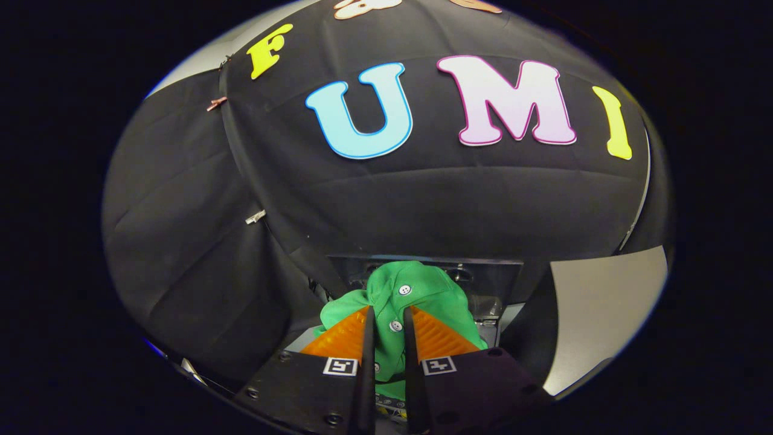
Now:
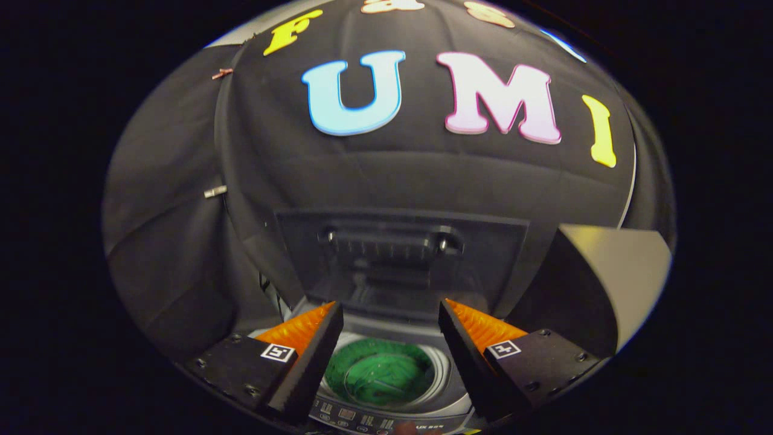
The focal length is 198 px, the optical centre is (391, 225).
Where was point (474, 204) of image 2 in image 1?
[494, 209]
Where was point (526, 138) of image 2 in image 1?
[541, 141]
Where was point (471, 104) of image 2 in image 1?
[483, 115]
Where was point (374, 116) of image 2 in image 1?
[390, 138]
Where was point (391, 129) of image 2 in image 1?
[408, 149]
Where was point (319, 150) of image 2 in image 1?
[345, 173]
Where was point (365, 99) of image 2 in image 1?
[377, 122]
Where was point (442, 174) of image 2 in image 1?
[462, 186]
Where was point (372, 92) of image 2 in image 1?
[381, 113]
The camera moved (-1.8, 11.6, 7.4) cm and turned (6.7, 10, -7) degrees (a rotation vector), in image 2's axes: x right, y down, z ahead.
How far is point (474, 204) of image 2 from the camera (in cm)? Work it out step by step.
In image 1: (494, 209)
Lens distortion: too large to triangulate
Depth: about 53.5 cm
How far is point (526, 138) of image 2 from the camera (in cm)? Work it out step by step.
In image 1: (541, 141)
Lens distortion: too large to triangulate
Depth: about 40.1 cm
